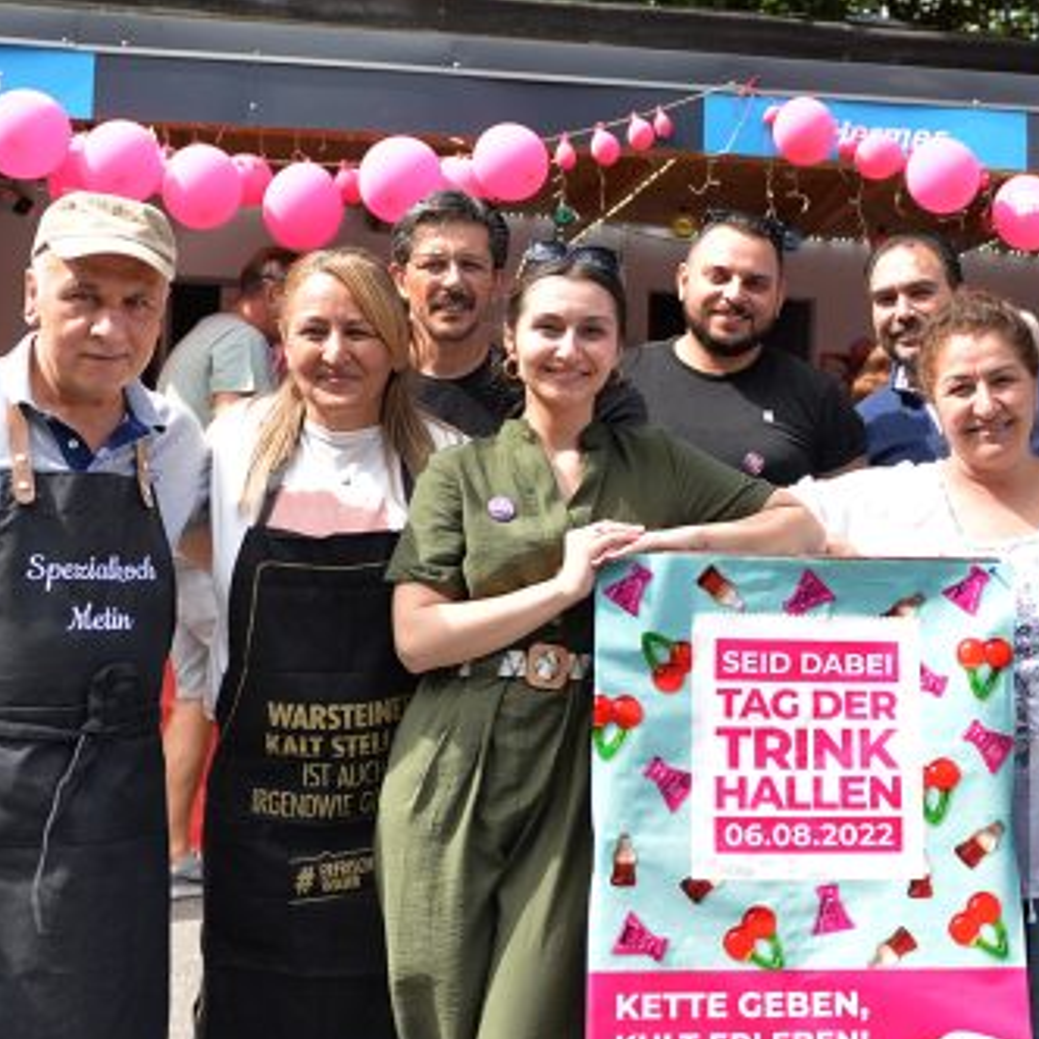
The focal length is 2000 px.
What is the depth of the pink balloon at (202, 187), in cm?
726.6
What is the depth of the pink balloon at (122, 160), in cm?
701.2
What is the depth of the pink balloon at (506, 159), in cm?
761.7
